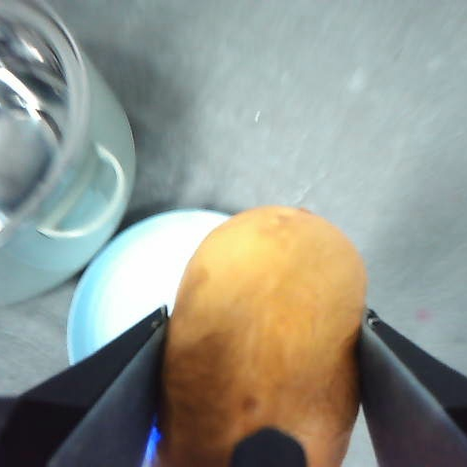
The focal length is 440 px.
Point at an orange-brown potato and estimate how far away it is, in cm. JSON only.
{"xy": [269, 322], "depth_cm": 9.8}
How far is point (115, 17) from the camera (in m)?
0.47
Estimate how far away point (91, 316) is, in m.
0.38
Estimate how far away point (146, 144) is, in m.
0.43
